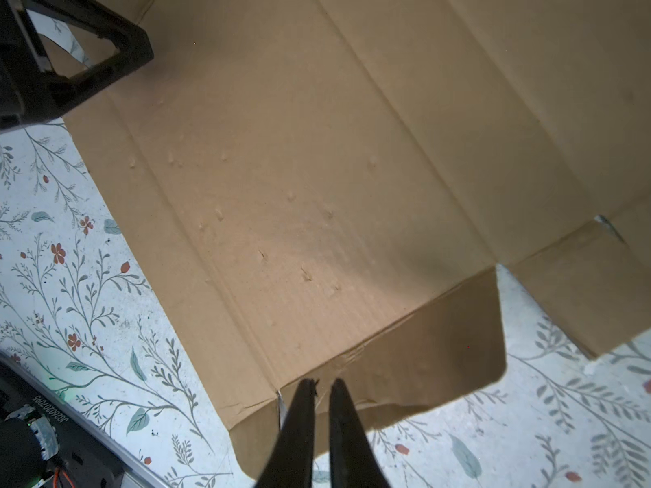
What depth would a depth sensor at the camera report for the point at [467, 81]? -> About 144 millimeters
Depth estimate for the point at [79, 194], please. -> About 233 millimeters
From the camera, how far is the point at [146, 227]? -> About 211 millimeters
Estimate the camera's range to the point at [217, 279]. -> About 197 millimeters
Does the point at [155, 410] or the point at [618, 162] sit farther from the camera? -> The point at [155, 410]
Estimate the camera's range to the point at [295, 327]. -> About 183 millimeters
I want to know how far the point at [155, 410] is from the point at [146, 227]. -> About 143 millimeters
